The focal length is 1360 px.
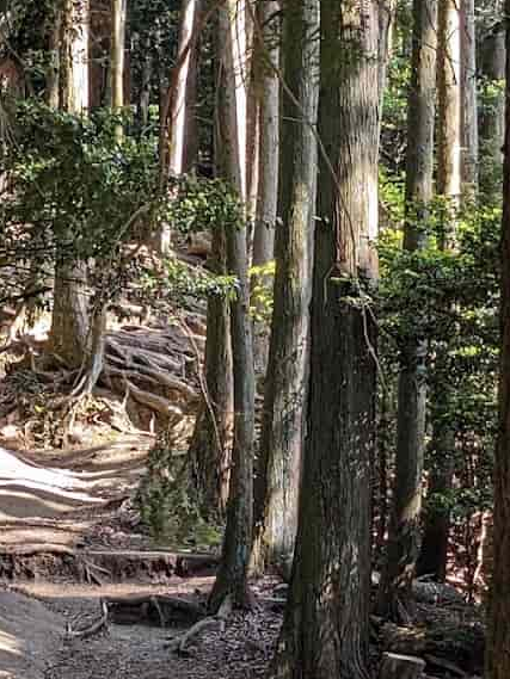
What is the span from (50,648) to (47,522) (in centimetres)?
464

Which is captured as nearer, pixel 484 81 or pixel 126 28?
pixel 484 81

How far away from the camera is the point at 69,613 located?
15353 mm

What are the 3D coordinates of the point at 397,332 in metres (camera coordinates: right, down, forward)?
(1.30, -0.06, 12.39)

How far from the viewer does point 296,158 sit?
1393 cm

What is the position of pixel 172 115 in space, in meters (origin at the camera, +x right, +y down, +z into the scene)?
(-0.24, -0.67, 4.15)

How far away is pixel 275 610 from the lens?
14.4 m

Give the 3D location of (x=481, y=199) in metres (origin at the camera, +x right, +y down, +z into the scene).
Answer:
(2.48, -1.52, 14.81)

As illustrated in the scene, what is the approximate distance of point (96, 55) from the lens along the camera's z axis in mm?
28765

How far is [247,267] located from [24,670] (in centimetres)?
533

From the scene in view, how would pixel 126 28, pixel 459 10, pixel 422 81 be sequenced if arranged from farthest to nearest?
pixel 126 28
pixel 422 81
pixel 459 10

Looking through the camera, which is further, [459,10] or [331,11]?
[331,11]

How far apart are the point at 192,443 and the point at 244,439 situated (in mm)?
4613

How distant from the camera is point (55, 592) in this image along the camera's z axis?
1600 cm

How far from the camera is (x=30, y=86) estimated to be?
6.99 m

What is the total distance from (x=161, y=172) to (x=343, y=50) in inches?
29.5

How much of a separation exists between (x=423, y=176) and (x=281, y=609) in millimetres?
4918

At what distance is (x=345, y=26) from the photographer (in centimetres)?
449

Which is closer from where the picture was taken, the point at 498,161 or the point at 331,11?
the point at 331,11

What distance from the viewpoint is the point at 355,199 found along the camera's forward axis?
1246 cm

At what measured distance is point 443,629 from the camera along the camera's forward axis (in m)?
13.2

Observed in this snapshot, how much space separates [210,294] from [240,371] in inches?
50.7

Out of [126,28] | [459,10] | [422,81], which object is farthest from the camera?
[126,28]
